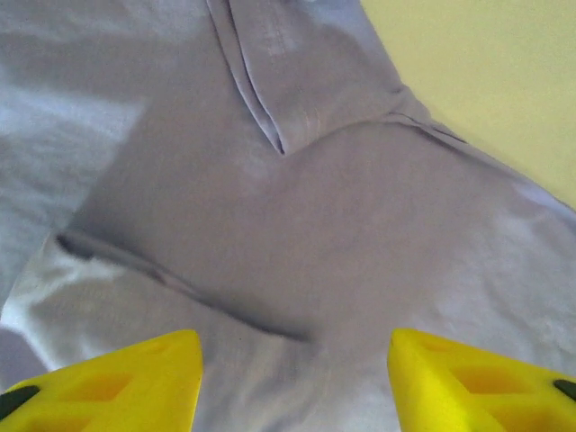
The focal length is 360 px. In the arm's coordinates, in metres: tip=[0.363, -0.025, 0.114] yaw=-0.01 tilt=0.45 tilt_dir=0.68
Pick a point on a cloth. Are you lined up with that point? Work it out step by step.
Cloth: pixel (302, 211)
Going straight down, the gripper lands at: (228, 255)
Gap right in the image ≈ 0.041 m
Gap up in the image ≈ 0.019 m
Image right, in the arm's axes = (cos(yaw), sin(yaw)) = (cos(-0.01), sin(-0.01)) = (1.000, -0.010)
Image up, in the arm's axes = (-sin(yaw), cos(yaw)) = (0.010, 1.000)
Move = gap right × image right + gap up × image up = 0.041 × (1.000, -0.010) + 0.019 × (0.010, 1.000) = (0.041, 0.019) m
Goal = tip + move = (0.363, -0.025) + (0.041, 0.019) = (0.404, -0.006) m
Distance to move = √(0.041² + 0.019²) = 0.045 m
Lined up (within 0.02 m)? 0.045 ≥ 0.02, so no
